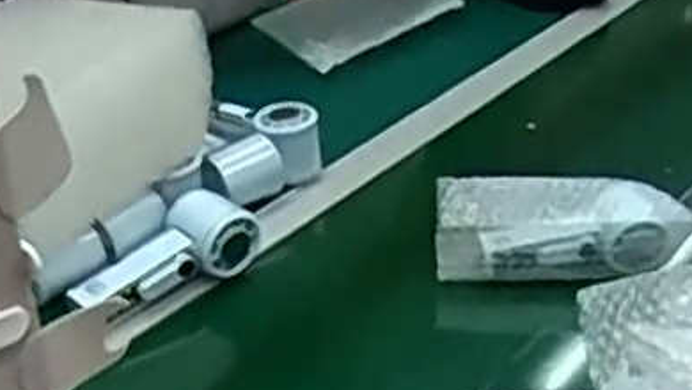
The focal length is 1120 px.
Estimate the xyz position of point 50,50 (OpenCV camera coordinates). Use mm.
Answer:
(-227, -111, 879)

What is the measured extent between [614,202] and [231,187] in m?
0.32

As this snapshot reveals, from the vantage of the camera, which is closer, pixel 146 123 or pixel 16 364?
pixel 16 364

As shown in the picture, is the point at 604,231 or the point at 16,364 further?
the point at 604,231

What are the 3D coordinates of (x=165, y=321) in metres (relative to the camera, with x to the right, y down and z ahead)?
(-0.145, 0.103, 0.916)

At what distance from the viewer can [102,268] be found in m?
0.89

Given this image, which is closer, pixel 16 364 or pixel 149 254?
pixel 16 364

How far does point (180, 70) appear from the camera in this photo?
35.97 inches

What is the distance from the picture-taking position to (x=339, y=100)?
125.1 cm

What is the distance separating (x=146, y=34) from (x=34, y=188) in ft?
2.06

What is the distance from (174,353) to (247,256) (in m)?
0.11

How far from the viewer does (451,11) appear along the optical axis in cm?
130.8

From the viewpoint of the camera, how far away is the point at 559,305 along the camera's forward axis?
90.0 centimetres

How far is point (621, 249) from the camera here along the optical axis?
882 millimetres

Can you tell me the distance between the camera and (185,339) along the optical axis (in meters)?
0.94

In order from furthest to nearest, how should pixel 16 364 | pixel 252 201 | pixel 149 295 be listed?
pixel 252 201
pixel 149 295
pixel 16 364

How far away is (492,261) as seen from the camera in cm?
89.3

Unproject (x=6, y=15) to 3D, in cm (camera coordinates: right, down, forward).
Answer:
(-25.8, -13.7, 87.1)

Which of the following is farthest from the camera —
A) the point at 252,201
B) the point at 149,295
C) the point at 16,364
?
the point at 252,201

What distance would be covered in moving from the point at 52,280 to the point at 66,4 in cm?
21.5

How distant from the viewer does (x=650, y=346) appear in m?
0.62

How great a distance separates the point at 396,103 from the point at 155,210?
15.96 inches

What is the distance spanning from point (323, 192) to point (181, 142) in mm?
155
